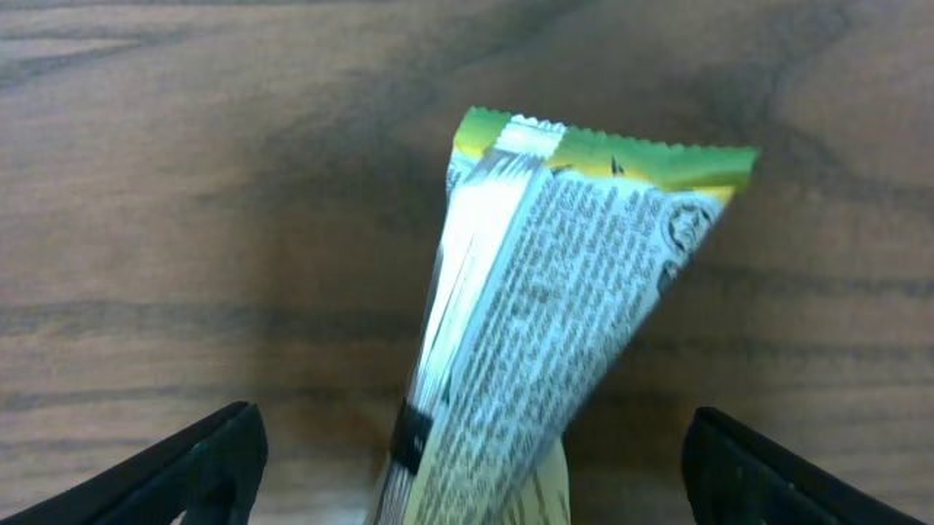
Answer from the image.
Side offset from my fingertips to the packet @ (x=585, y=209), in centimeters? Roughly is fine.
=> 2 to the right
